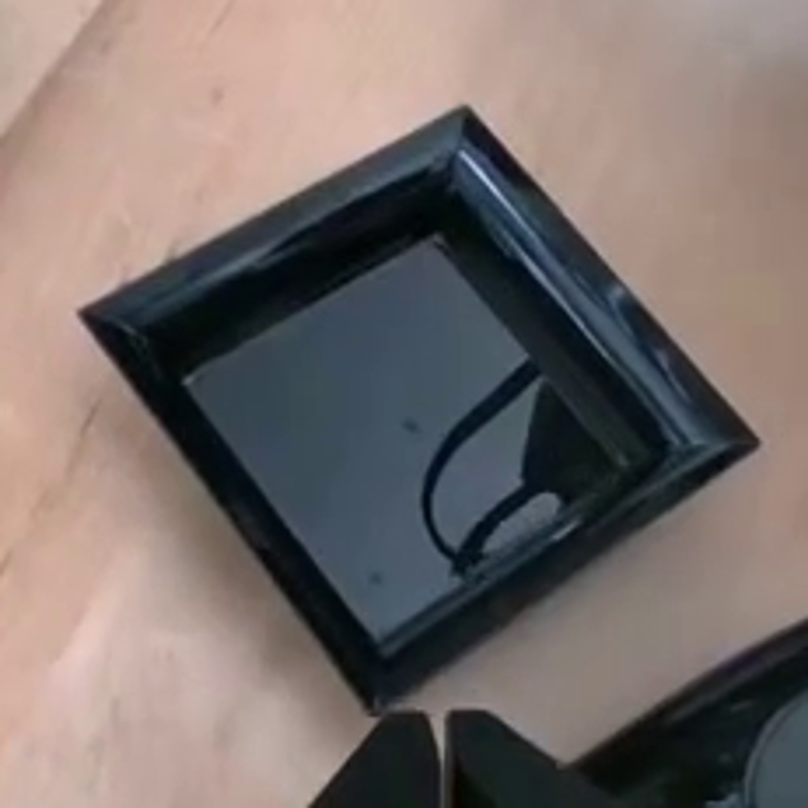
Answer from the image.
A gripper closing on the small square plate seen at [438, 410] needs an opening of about 6.1 cm.
